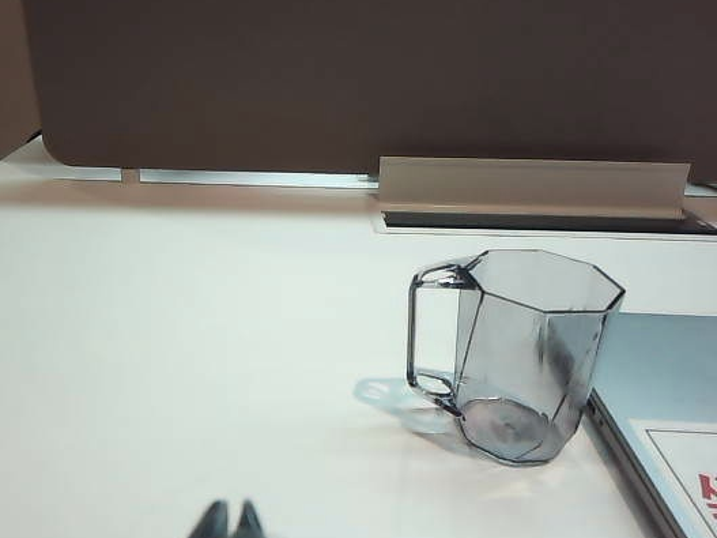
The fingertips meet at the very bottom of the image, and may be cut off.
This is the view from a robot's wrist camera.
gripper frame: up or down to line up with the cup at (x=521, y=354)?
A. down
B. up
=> A
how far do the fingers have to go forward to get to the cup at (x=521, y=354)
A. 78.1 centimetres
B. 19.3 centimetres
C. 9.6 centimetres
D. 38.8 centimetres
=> B
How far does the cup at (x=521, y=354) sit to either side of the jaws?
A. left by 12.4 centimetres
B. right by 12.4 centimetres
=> B
